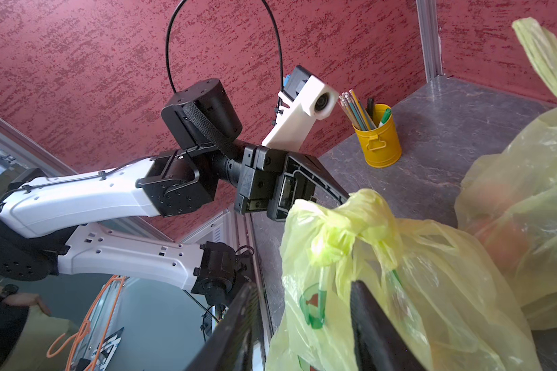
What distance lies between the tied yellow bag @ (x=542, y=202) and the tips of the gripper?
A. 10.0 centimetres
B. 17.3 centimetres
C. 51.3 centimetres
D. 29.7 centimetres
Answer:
D
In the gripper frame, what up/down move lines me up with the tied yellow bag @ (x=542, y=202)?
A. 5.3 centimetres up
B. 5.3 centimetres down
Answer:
B
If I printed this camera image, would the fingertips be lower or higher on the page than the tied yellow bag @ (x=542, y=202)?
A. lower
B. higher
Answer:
A
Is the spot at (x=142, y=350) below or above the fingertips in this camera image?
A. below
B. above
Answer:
A
